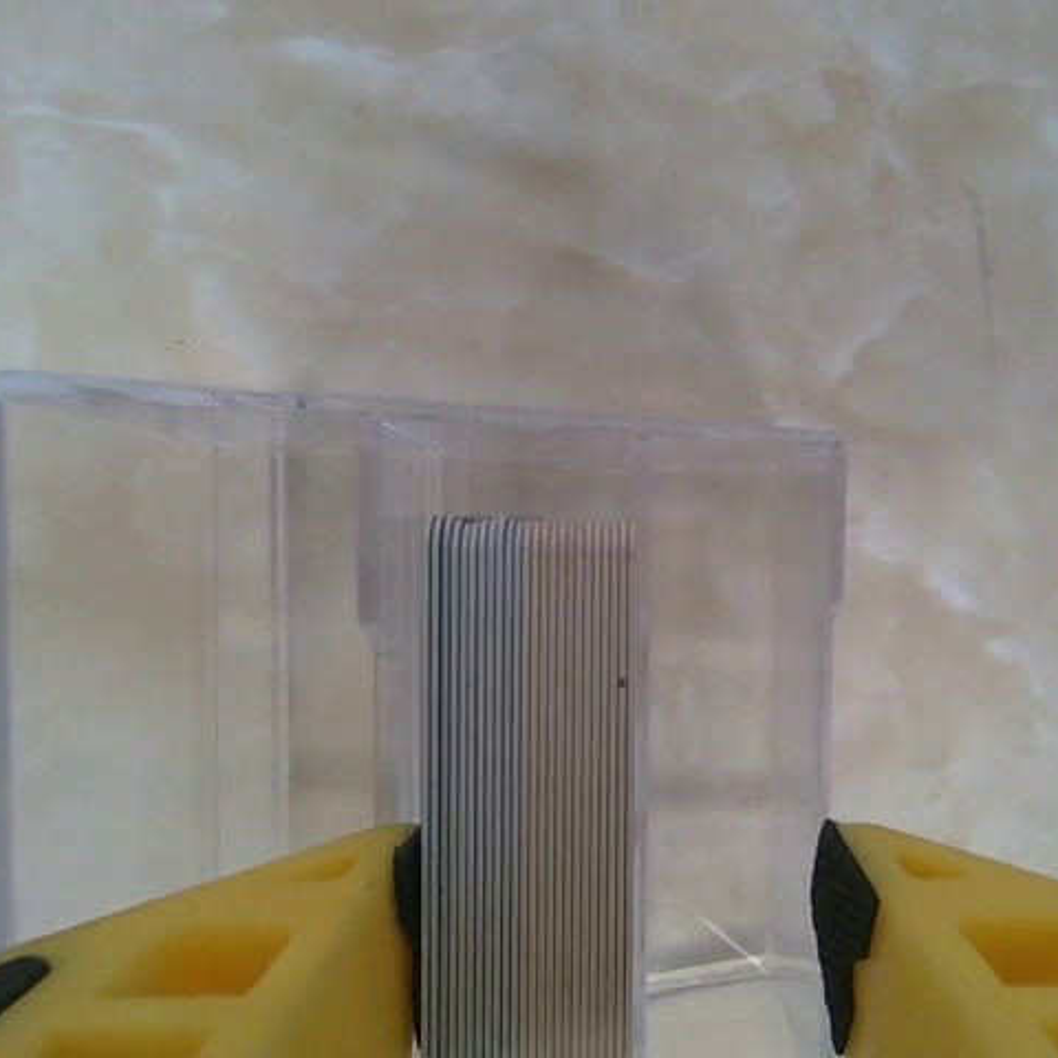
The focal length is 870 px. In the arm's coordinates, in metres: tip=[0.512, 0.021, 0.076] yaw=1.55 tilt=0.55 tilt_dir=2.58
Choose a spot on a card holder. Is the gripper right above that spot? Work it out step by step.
Card holder: at (139, 618)
Spot straight below the gripper: (630, 866)
Gap right in the image ≈ -0.060 m
Gap up in the image ≈ 0.024 m
Image right, in the arm's axes = (cos(yaw), sin(yaw)) = (cos(1.55), sin(1.55)) = (0.021, 1.000)
Image up, in the arm's axes = (-sin(yaw), cos(yaw)) = (-1.000, 0.021)
Move = gap right · image right + gap up · image up = -0.060 · (0.021, 1.000) + 0.024 · (-1.000, 0.021) = (-0.025, -0.059) m
Target = tip + move = (0.512, 0.021) + (-0.025, -0.059) = (0.487, -0.038) m
Distance to move = √((-0.025)² + (-0.059)²) = 0.064 m
Lined up (within 0.02 m)? 0.064 ≥ 0.02, so no
